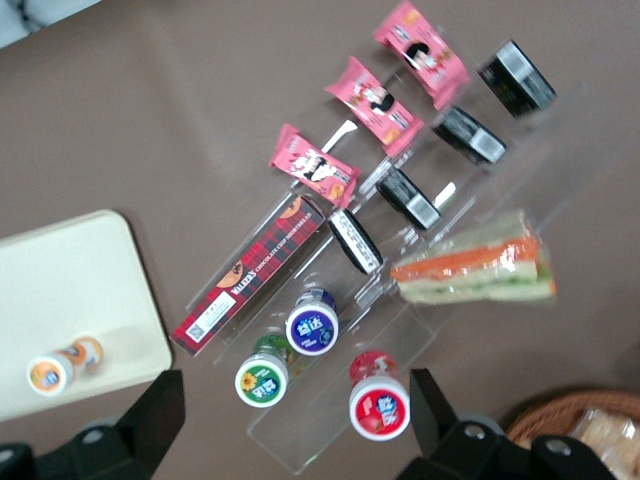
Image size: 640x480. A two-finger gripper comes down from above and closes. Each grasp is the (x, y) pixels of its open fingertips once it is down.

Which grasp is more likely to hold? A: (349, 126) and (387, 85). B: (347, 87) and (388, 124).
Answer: A

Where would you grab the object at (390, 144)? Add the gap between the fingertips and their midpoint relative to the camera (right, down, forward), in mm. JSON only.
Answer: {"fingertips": [[357, 134], [388, 88]], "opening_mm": 70, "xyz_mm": [63, -168, 500]}

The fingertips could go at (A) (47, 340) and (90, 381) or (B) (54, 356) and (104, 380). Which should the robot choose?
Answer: A

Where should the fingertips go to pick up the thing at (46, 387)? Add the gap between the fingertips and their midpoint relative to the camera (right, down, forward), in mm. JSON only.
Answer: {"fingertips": [[48, 343], [79, 388]], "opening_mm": 78, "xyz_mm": [-371, 179, 543]}

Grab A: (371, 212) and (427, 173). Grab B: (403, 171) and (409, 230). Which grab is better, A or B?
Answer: A

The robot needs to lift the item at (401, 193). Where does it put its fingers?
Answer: [[388, 216], [422, 183]]

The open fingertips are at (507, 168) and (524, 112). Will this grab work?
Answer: No

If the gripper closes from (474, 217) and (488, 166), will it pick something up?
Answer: No

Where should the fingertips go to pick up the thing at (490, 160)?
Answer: [[461, 169], [475, 113]]

